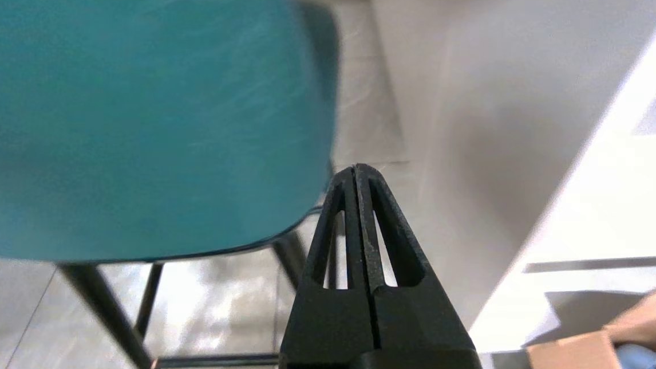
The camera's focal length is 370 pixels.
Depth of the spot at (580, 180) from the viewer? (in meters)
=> 0.303 m
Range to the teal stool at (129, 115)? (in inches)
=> 6.9 in
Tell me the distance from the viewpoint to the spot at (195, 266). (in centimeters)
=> 96.1 cm
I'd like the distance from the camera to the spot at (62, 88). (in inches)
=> 6.2 in
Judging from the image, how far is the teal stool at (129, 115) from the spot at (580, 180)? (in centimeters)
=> 33.0 cm
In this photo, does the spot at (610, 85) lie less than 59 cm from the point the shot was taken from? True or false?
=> True
